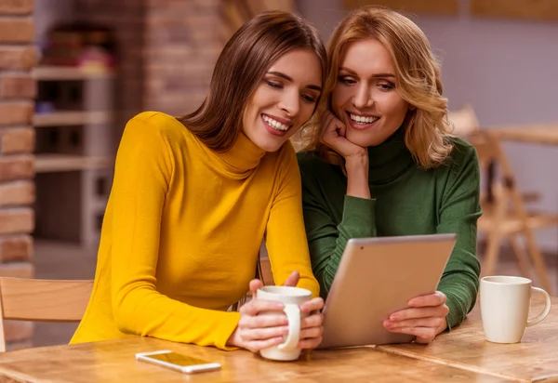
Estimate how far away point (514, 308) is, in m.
2.756
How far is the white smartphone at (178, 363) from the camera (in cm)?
243.5
